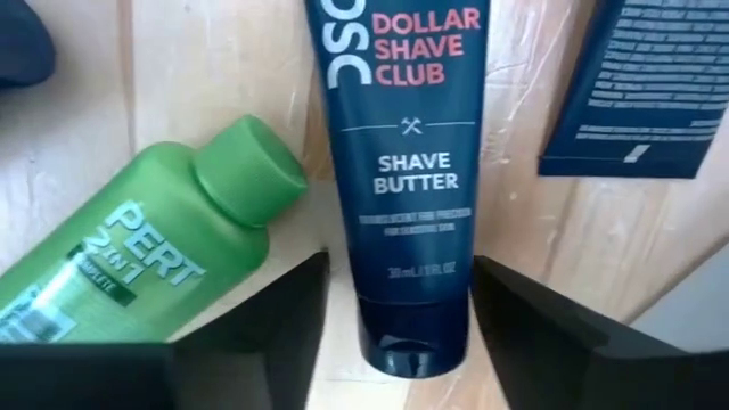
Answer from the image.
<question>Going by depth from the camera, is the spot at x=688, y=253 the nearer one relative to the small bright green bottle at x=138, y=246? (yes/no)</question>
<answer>No.</answer>
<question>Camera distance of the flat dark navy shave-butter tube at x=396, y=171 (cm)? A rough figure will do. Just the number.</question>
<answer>8</answer>
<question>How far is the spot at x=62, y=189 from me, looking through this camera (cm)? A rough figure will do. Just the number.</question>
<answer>10</answer>
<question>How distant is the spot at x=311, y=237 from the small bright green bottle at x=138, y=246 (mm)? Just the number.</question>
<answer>44</answer>
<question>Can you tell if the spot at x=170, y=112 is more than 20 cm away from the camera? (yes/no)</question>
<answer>No.</answer>
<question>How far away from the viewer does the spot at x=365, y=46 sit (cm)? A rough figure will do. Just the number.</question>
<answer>8</answer>
